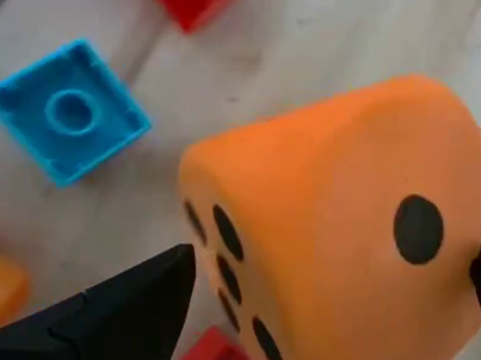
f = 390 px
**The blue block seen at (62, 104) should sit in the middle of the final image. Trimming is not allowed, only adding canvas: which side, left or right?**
left

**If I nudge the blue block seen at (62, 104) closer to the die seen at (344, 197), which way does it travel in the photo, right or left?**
right

